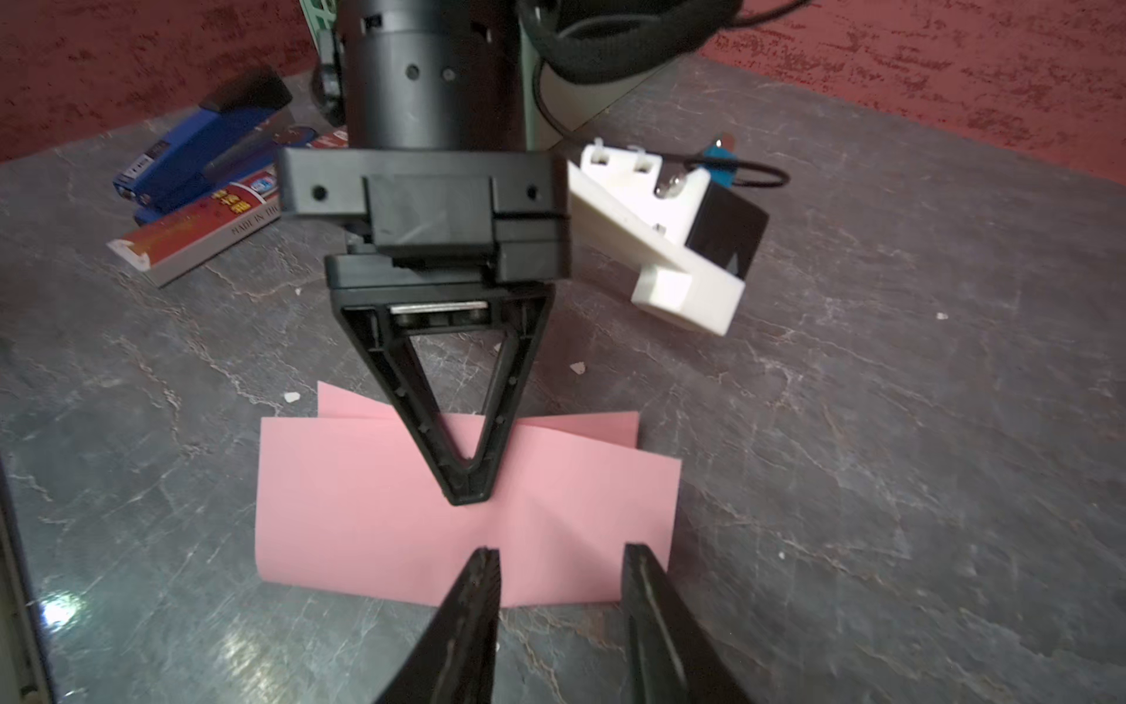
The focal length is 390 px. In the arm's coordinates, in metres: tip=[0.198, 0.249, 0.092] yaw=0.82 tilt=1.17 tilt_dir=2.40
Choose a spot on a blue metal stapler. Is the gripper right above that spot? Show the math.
Blue metal stapler: pixel (200, 141)
Where the gripper would land: (560, 622)
Error right in the image ≈ -0.275 m
Error up in the image ≈ 0.277 m
Image right, in the arm's axes = (cos(yaw), sin(yaw)) = (cos(0.82), sin(0.82)) = (0.682, 0.731)
Image up, in the arm's axes = (-sin(yaw), cos(yaw)) = (-0.731, 0.682)
Move = error right × image right + error up × image up = -0.275 × (0.682, 0.731) + 0.277 × (-0.731, 0.682) = (-0.390, -0.012) m
Target = tip + move = (0.198, 0.249) + (-0.390, -0.012) = (-0.192, 0.237) m
Length of the move = √((-0.390)² + (-0.012)²) = 0.390 m
Lined up (within 0.02 m)? 0.390 ≥ 0.02, so no
